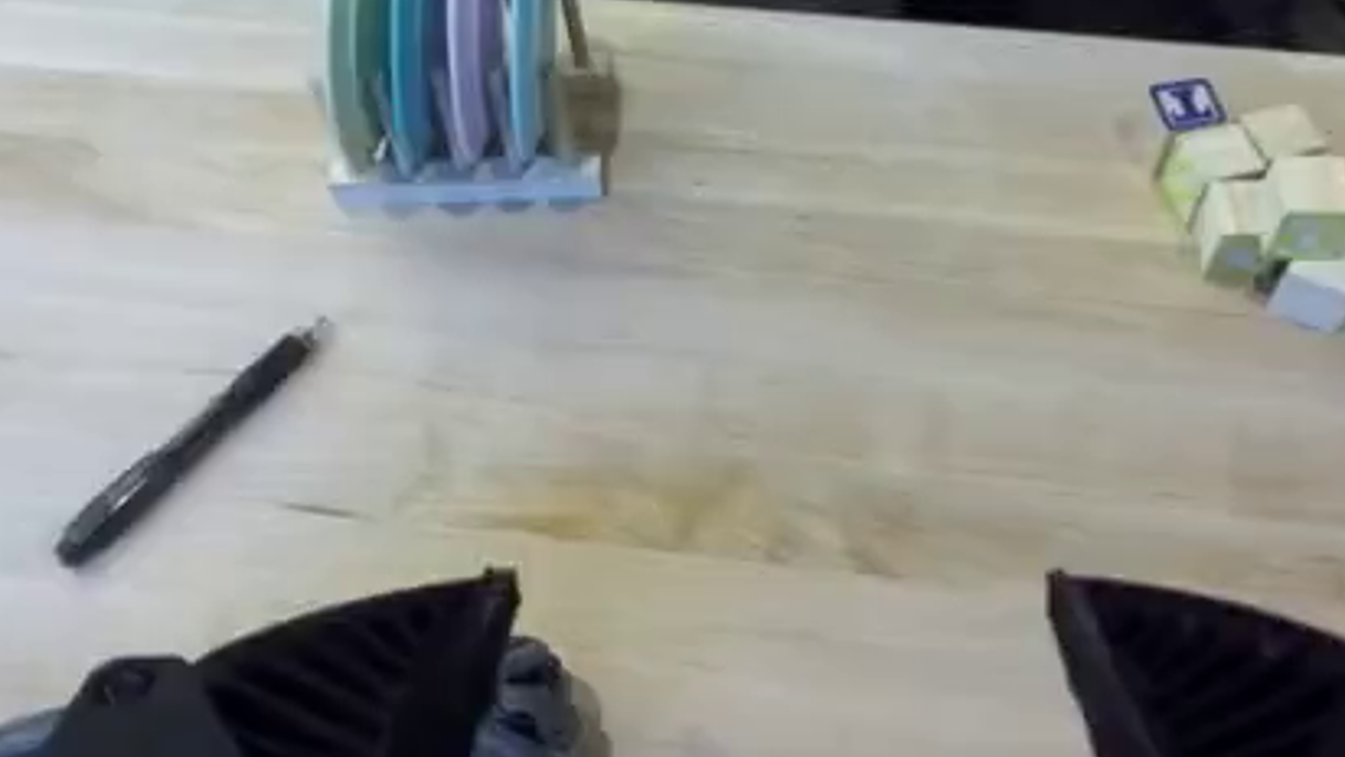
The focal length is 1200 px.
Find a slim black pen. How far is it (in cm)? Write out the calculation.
Pixel: (158, 471)
Edge pixels: (61, 560), (313, 323)
Apparent size = √((313 - 61)² + (560 - 323)²) = 346 px
Physical size ≈ 13.9 cm
Distance from the camera = focal length · physical size / apparent size = 1200 · 13.9 / 346 = 48.2 cm
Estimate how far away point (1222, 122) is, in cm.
53.7
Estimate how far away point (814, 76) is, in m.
0.597
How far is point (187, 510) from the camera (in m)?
0.488
